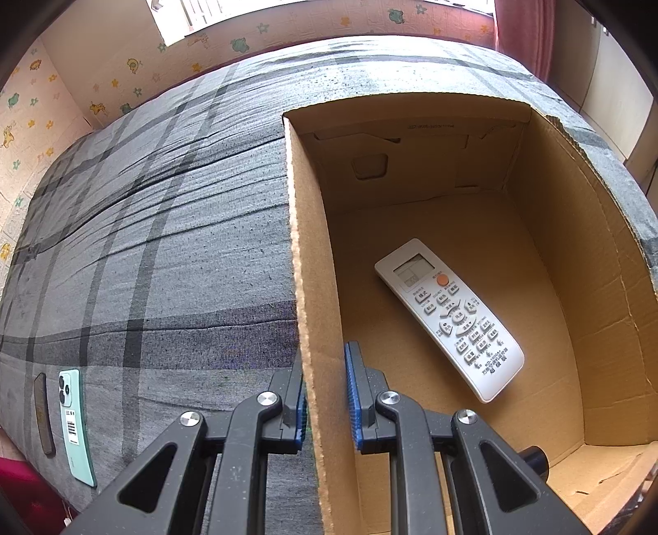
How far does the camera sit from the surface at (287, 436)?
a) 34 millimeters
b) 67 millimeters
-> b
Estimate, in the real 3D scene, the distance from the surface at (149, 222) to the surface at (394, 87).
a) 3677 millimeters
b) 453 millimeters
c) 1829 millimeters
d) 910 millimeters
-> b
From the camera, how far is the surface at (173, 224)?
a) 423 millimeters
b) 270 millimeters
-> b
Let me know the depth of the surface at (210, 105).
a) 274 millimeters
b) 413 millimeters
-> b
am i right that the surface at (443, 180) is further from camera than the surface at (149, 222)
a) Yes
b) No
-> b
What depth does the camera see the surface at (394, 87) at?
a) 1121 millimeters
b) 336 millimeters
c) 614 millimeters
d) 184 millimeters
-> b
